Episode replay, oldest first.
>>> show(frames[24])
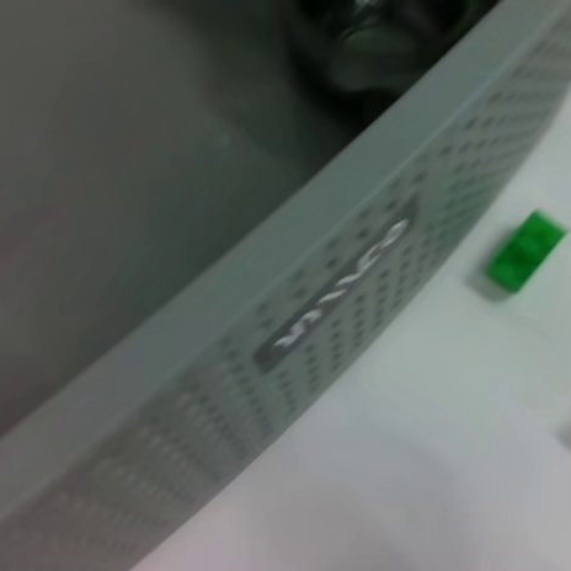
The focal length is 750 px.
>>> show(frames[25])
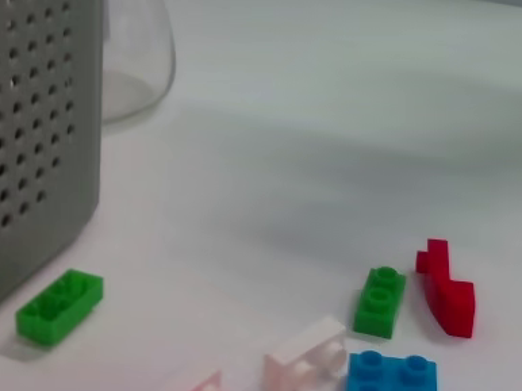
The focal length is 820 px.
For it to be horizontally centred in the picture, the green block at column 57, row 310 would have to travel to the right.
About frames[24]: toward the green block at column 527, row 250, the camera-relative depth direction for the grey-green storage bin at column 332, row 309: farther
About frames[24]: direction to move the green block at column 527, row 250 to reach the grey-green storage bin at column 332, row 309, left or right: left
